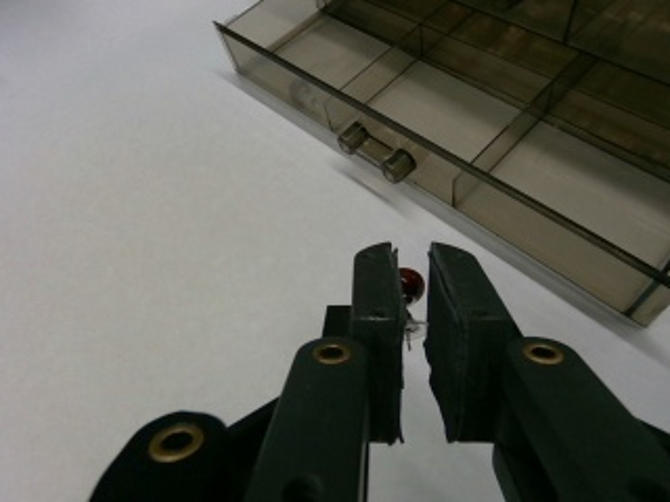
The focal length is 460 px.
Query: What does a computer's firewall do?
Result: It monitors network traffic and blocks connections that break its security rules.
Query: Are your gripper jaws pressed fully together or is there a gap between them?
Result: There is a gap between the jaws, so they are not fully together.
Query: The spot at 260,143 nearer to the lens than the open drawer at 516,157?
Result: no
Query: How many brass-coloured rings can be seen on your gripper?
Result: Three
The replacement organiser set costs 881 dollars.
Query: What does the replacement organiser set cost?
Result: 881 dollars
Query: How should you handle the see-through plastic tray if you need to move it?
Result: Grip it gently and avoid squeezing its thin walls, since brittle plastic can crack.
